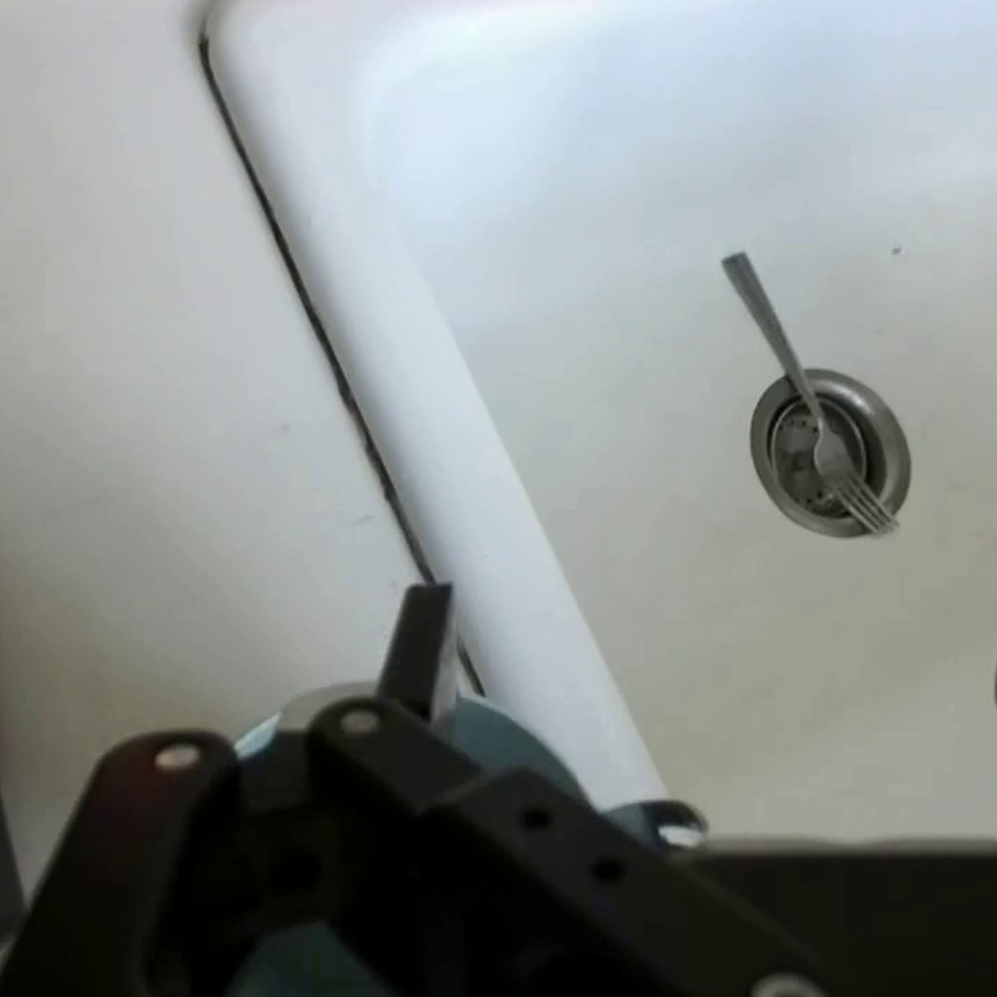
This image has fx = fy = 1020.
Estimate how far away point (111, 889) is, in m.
0.088
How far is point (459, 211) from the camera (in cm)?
51.7
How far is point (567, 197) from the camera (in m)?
0.561
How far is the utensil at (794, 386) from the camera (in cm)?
65.0
